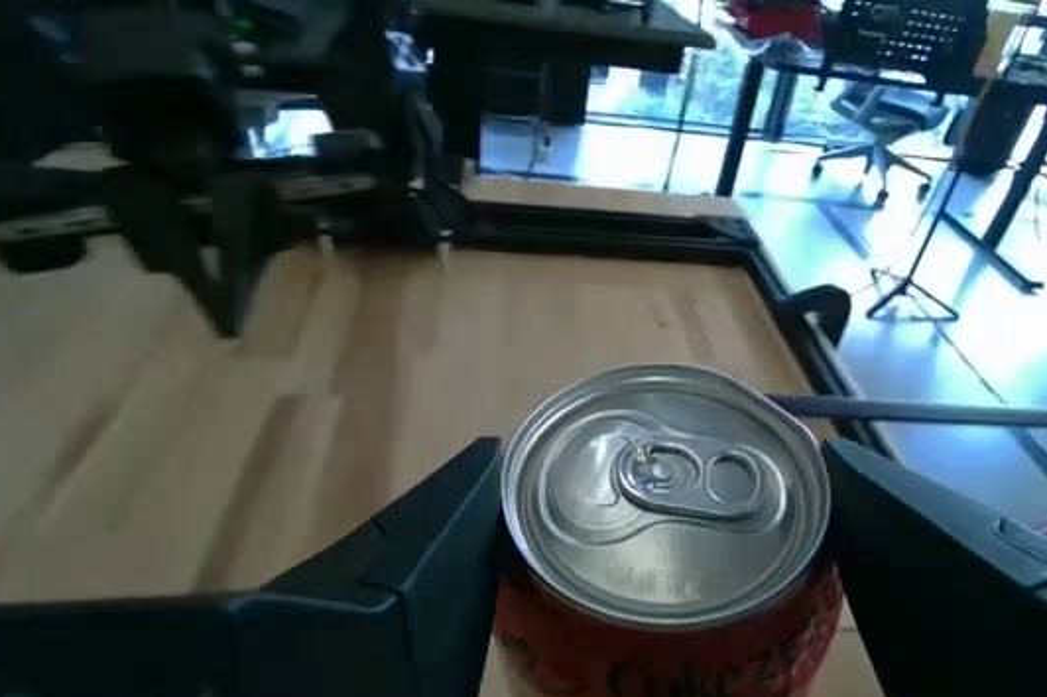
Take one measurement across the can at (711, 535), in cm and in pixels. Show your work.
Actual span ≈ 4.4 cm
Opposite edges: (513, 537), (824, 534)
Span in pixels = √((824 - 513)² + (537 - 534)²) = 311 px
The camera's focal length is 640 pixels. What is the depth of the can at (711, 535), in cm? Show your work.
Distance from the camera = focal length · actual span / span in pixels = 640 · 4.4 / 311 = 9.1 cm
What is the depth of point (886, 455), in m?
0.453
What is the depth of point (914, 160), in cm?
346.7
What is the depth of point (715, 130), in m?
3.357
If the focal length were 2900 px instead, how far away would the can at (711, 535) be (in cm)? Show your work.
Distance from the camera = focal length · actual span / span in pixels = 2900 · 4.4 / 311 = 41.0 cm
